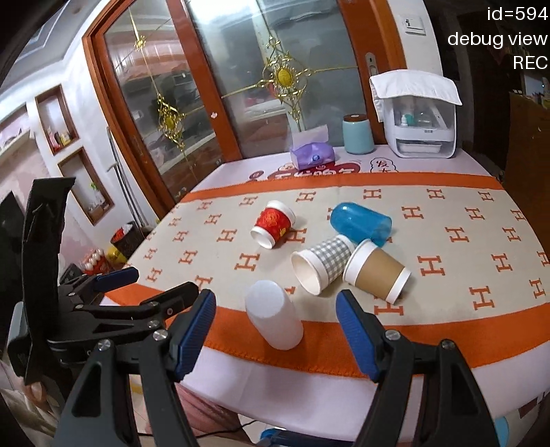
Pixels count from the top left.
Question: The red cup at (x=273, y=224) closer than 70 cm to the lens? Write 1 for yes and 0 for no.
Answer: 1

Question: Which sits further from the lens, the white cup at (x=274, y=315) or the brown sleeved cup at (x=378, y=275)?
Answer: brown sleeved cup

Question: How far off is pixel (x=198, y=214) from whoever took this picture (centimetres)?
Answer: 63.3

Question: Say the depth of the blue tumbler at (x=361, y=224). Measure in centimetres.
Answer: 33.1

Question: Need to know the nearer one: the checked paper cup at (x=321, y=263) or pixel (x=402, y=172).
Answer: checked paper cup at (x=321, y=263)

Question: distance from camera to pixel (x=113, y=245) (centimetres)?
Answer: 128.8

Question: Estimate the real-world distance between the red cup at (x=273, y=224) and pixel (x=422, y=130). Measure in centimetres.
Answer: 55.3

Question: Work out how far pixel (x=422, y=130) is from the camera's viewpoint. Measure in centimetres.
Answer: 47.0

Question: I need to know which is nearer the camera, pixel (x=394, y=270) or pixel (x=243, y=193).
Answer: pixel (x=394, y=270)

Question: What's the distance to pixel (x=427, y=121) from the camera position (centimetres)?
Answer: 45.9

